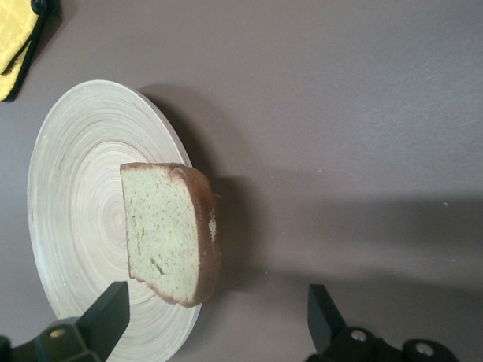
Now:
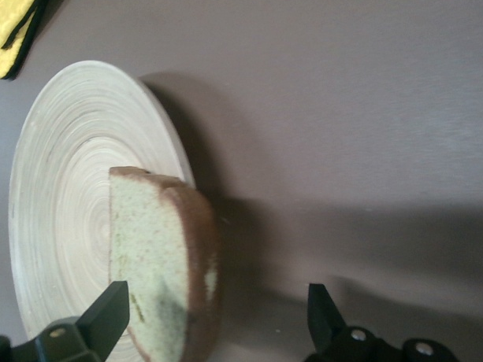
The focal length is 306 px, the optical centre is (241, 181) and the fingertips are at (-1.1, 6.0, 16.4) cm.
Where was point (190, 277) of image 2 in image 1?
[198, 225]
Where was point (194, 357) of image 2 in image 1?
[206, 284]
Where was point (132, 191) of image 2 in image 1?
[145, 178]
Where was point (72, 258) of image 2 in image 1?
[90, 248]
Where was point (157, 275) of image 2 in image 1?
[172, 234]
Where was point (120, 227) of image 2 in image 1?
[135, 209]
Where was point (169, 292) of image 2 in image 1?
[183, 242]
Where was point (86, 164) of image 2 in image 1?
[95, 166]
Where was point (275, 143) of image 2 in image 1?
[250, 131]
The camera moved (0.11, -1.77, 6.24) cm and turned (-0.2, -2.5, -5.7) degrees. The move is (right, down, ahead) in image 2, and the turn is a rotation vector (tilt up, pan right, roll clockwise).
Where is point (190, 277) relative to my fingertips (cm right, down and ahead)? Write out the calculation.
In image 1: (198, 225)
Lens distortion: small
Corrected for the turn = (198, 225) rotated by (0.2, 2.5, 5.7) degrees = (207, 220)
Parallax in y = 220 - 277 = -57 px
Pixels from centre = 220 - 181 = 39 px
Depth = (focal length * move down - pixels from centre * move ahead) / parallax = (306 * (-1.77) - 39 * 6.24) / (-57) = (-541.62 - 243.36) / (-57) = -784.98 / (-57) = 13.8 cm
Right of the camera = (x - centre x) * depth / focal length = (190 - 241) * 13.8 / 306 = -2.3 cm
Down from the camera = (y - centre y) * depth / focal length = (277 - 181) * 13.8 / 306 = 4.3 cm
Offset = (right, down, depth) - fingertips = (-2.3, 4.3, 13.8) - (-1.1, 6.0, 16.4) = (-1.2, -1.7, -2.6) cm
Between the fingers? no
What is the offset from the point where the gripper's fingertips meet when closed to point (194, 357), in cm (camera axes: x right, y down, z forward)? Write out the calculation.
In image 1: (206, 284)
Lens distortion: small
Corrected for the turn = (206, 284) rotated by (0.2, 2.5, 5.7) degrees = (210, 279)
Parallax in y = 279 - 357 = -78 px
Pixels from centre = 279 - 181 = 98 px
Depth = (focal length * move down - pixels from centre * move ahead) / parallax = (306 * (-1.77) - 98 * 6.24) / (-78) = (-541.62 - 611.52) / (-78) = -1153.14 / (-78) = 14.8 cm
Right of the camera: about -2.3 cm
Down from the camera: about 8.7 cm
Offset = (right, down, depth) - fingertips = (-2.3, 8.7, 14.8) - (-1.1, 6.0, 16.4) = (-1.2, 2.7, -1.6) cm
Between the fingers? no
